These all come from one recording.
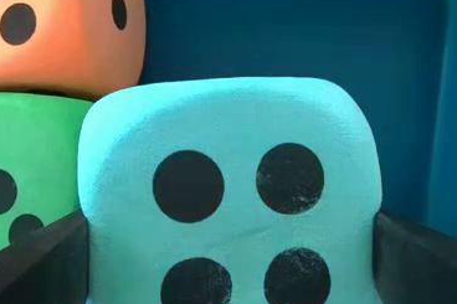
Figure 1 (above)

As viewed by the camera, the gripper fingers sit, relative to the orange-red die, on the right.
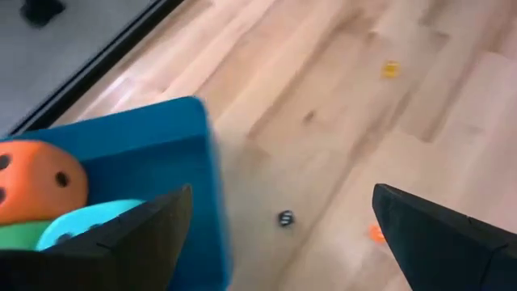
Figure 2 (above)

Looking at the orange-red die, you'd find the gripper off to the right in this shot.
